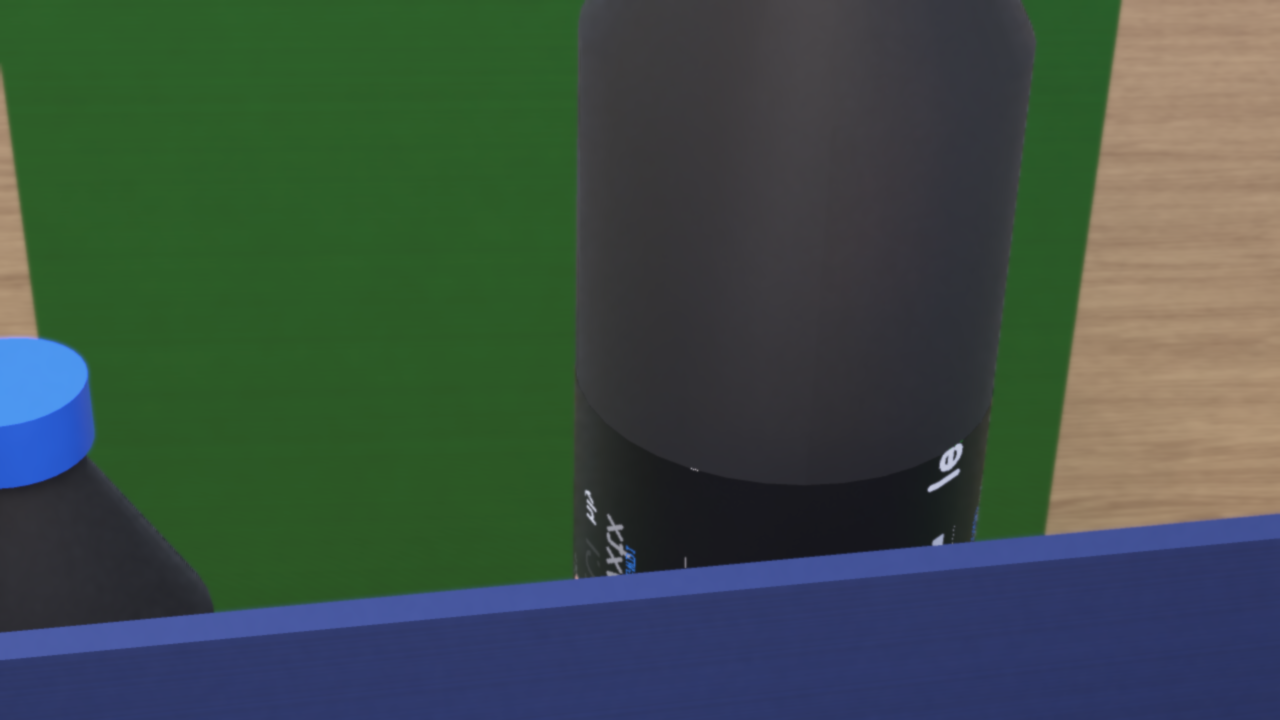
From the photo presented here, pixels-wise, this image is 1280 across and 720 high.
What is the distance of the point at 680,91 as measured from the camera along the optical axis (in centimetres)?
40.7

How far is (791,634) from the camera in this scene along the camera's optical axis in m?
0.395

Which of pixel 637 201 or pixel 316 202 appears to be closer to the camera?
pixel 637 201

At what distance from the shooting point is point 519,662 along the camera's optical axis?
0.387 metres

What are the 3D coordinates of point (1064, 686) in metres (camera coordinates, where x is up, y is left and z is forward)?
(-0.060, -0.077, 0.414)

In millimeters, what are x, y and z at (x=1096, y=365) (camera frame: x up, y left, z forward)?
(-5, -454, 2254)

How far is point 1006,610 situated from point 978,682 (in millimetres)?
16

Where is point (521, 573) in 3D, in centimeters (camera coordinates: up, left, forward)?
(-16.7, 9.3, 177.2)

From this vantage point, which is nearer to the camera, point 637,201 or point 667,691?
point 667,691

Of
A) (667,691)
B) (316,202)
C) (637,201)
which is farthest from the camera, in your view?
(316,202)

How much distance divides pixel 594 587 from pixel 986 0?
5.08 inches

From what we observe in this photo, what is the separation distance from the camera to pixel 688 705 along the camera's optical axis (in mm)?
399

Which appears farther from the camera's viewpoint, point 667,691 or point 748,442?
point 748,442

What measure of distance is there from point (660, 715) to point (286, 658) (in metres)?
0.067

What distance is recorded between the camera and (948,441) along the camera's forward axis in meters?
0.451

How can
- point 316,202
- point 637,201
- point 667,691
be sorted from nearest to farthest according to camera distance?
point 667,691, point 637,201, point 316,202

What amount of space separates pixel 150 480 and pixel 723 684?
1.357 meters

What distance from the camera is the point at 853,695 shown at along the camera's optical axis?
40.5 cm

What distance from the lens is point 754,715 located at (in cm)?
40.3

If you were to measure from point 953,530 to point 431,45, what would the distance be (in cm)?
111.2

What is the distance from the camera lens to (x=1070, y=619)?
0.405m

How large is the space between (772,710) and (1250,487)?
5.774 feet

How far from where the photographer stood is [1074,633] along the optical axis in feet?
1.336
